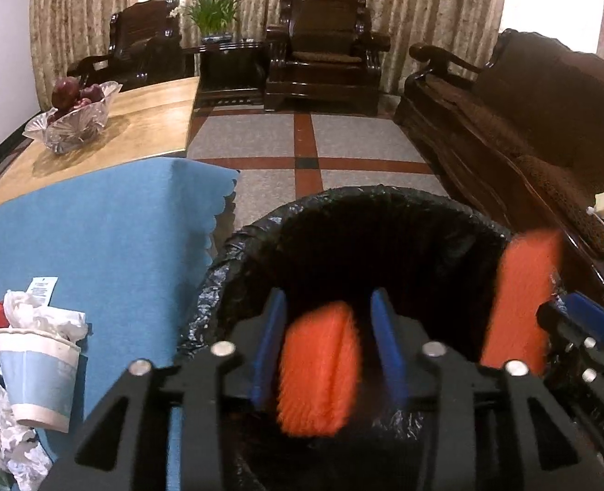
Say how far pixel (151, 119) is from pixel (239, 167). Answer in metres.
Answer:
0.774
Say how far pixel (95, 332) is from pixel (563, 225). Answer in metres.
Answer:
0.995
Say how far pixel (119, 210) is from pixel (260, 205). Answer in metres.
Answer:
0.802
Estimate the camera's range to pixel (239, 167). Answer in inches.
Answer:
50.3
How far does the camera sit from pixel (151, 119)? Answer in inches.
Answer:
20.1
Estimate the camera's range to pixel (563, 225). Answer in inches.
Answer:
21.6
